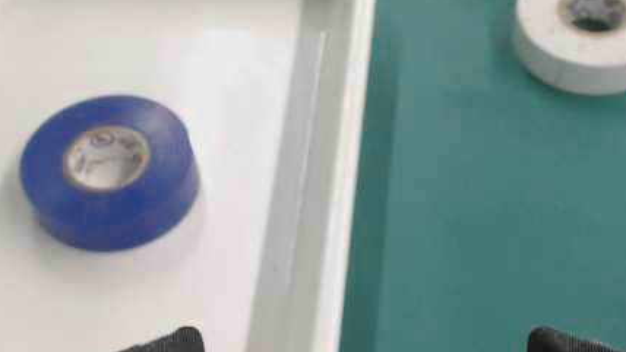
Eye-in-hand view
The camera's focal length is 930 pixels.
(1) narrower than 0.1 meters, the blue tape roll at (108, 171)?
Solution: yes
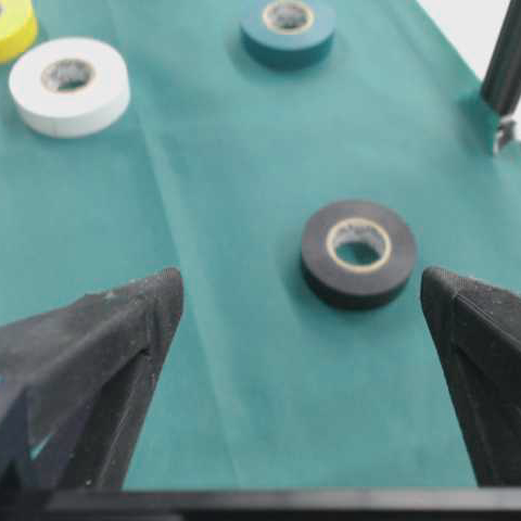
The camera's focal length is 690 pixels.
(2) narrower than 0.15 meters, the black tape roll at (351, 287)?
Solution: yes
